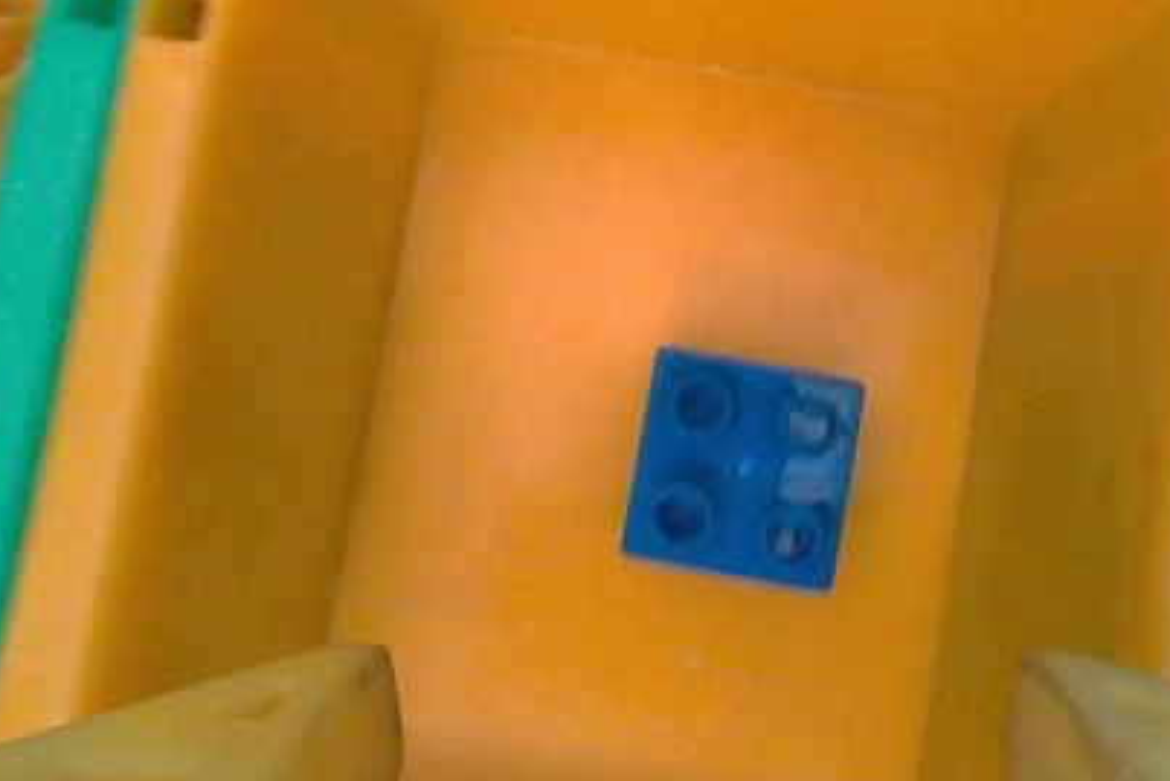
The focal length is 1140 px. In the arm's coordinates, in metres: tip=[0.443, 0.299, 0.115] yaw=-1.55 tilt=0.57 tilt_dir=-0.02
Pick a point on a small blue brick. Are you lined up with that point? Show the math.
Small blue brick: pixel (747, 465)
Going straight down, the gripper lands at: (694, 581)
Error right in the image ≈ 0.007 m
Error up in the image ≈ 0.017 m
Image right, in the arm's axes = (cos(yaw), sin(yaw)) = (cos(-1.55), sin(-1.55)) = (0.021, -1.000)
Image up, in the arm's axes = (-sin(yaw), cos(yaw)) = (1.000, 0.021)
Move = error right * image right + error up * image up = 0.007 * (0.021, -1.000) + 0.017 * (1.000, 0.021) = (0.017, -0.007) m
Goal = tip + move = (0.443, 0.299) + (0.017, -0.007) = (0.460, 0.292) m
Length of the move = sqrt(0.017^2 + (-0.007)^2) = 0.018 m
Lined up (within 0.02 m)? 0.018 < 0.02, so yes
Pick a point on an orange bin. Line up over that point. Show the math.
Orange bin: pixel (294, 181)
Going straight down, the gripper lands at: (694, 581)
Error right in the image ≈ -0.050 m
Error up in the image ≈ 0.052 m
Image right, in the arm's axes = (cos(yaw), sin(yaw)) = (cos(-1.55), sin(-1.55)) = (0.021, -1.000)
Image up, in the arm's axes = (-sin(yaw), cos(yaw)) = (1.000, 0.021)
Move = error right * image right + error up * image up = -0.050 * (0.021, -1.000) + 0.052 * (1.000, 0.021) = (0.051, 0.051) m
Goal = tip + move = (0.443, 0.299) + (0.051, 0.051) = (0.494, 0.350) m
Length of the move = sqrt(0.051^2 + 0.051^2) = 0.072 m
Lined up before moving (within 0.02 m)? 0.072 >= 0.02, so no
